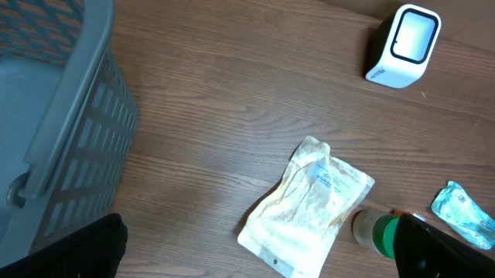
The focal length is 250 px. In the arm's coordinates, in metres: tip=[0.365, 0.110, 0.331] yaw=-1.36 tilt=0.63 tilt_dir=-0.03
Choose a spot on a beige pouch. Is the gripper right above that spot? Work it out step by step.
Beige pouch: at (295, 222)
Spot straight below the gripper: (213, 190)
Error right in the image ≈ 0.133 m
Error up in the image ≈ -0.052 m
Image right, in the arm's axes = (cos(yaw), sin(yaw)) = (cos(-1.36), sin(-1.36)) = (0.209, -0.978)
Image up, in the arm's axes = (-sin(yaw), cos(yaw)) = (0.978, 0.209)
Move = error right * image right + error up * image up = 0.133 * (0.209, -0.978) + (-0.052) * (0.978, 0.209) = (-0.023, -0.141) m
Target = tip + move = (0.365, 0.110) + (-0.023, -0.141) = (0.342, -0.031) m
Distance to move = sqrt((-0.023)^2 + (-0.141)^2) = 0.143 m
Lined up (within 0.02 m)? 0.143 >= 0.02, so no
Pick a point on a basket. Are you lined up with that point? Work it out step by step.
Basket: at (69, 107)
Spot straight below the gripper: (213, 190)
Error right in the image ≈ -0.101 m
Error up in the image ≈ 0.062 m
Image right, in the arm's axes = (cos(yaw), sin(yaw)) = (cos(-1.36), sin(-1.36)) = (0.209, -0.978)
Image up, in the arm's axes = (-sin(yaw), cos(yaw)) = (0.978, 0.209)
Move = error right * image right + error up * image up = -0.101 * (0.209, -0.978) + 0.062 * (0.978, 0.209) = (0.040, 0.112) m
Target = tip + move = (0.365, 0.110) + (0.040, 0.112) = (0.405, 0.222) m
Distance to move = sqrt(0.040^2 + 0.112^2) = 0.119 m
Lined up (within 0.02 m)? 0.119 >= 0.02, so no
